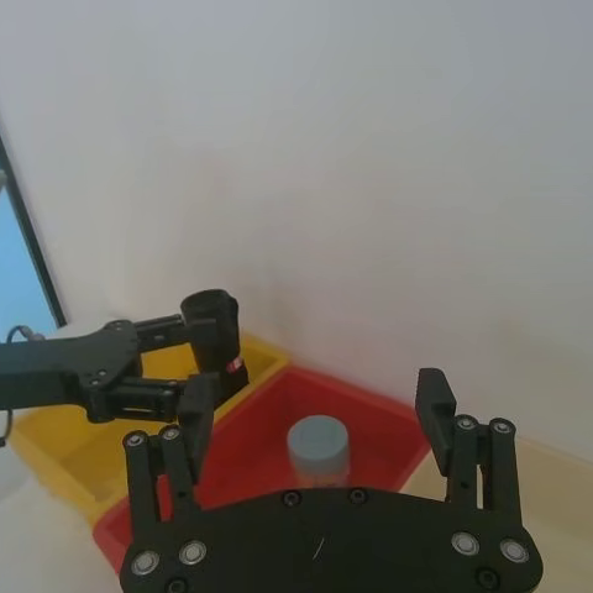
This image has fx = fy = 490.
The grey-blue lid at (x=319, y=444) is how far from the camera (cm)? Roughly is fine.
39 centimetres.
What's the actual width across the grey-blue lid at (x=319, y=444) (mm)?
49 millimetres.
